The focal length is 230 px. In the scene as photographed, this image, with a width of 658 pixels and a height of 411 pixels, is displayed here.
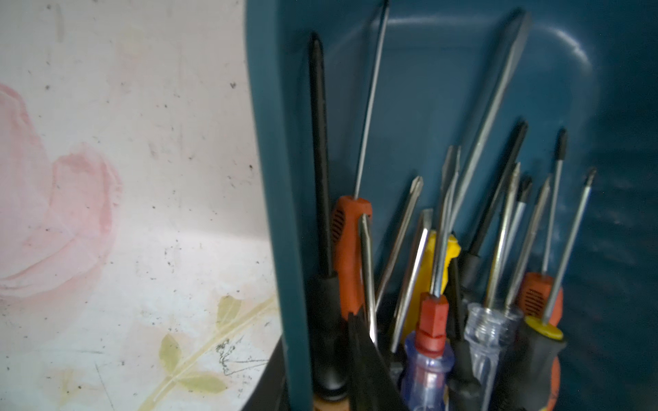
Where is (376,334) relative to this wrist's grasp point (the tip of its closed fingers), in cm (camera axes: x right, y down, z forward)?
(2.3, 0.7, 1.1)

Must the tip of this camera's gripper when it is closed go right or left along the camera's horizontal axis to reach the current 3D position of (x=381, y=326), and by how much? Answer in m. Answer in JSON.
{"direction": "right", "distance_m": 0.029}

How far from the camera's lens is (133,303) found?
13.0 cm

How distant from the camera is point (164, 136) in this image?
111 millimetres

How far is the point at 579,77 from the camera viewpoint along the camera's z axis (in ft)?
0.336

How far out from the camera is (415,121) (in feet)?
0.346

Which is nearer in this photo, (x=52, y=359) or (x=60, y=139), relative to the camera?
(x=60, y=139)

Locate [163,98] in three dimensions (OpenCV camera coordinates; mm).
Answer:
(-75, -44, 107)

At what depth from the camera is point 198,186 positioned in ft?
0.384

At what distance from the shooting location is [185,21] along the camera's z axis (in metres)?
0.101

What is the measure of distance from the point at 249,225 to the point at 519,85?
142 millimetres

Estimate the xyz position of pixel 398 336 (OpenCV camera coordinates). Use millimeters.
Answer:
(35, 62, 112)

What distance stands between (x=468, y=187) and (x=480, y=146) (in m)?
0.019

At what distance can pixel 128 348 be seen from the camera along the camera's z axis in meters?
0.136

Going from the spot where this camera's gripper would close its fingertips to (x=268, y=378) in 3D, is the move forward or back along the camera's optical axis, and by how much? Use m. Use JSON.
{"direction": "back", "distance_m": 0.031}

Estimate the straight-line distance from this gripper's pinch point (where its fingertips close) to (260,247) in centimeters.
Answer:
5.4

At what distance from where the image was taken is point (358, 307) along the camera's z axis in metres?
0.098

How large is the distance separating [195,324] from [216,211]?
0.220 feet

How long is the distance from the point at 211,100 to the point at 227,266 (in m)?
0.080

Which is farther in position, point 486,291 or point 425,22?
point 486,291

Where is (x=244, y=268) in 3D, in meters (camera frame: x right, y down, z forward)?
(-0.045, 0.035, 0.129)

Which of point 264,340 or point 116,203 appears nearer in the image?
point 116,203

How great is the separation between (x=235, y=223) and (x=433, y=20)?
0.126m

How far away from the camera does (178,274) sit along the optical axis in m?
0.127
